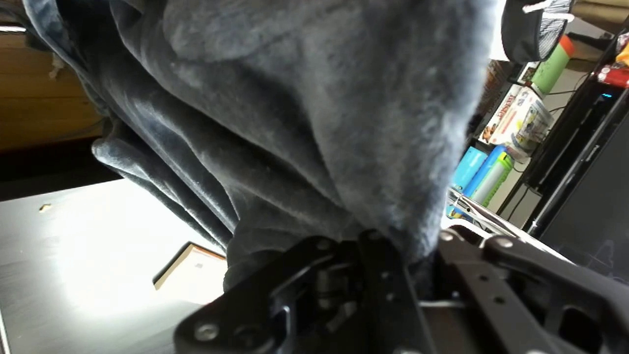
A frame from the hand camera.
**Give me the depth of point (x=76, y=161). (Unit: millimetres)**
Maybe 610 millimeters.

**If I'm looking through this camera, how far away is point (x=177, y=315)? (Unit: millimetres)**
Maybe 774 millimeters.

**I want to know how far point (x=10, y=199) is from point (x=180, y=279). (Unit: millimetres)**
311 millimeters

**Give the 3D distance separating point (x=80, y=130) and point (x=501, y=312). (Unit: millimetres)**
About 1019 millimeters apart.

